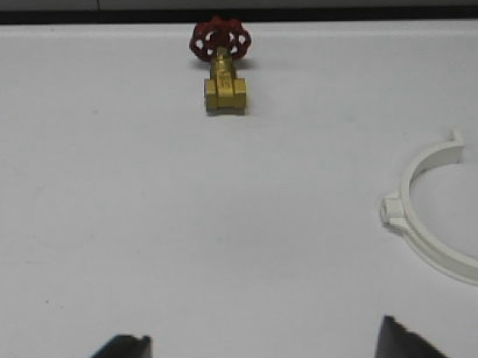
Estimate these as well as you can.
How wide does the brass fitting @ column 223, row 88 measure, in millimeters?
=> Somewhere near 31 mm.
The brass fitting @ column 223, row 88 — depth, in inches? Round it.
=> Maybe 18 in.
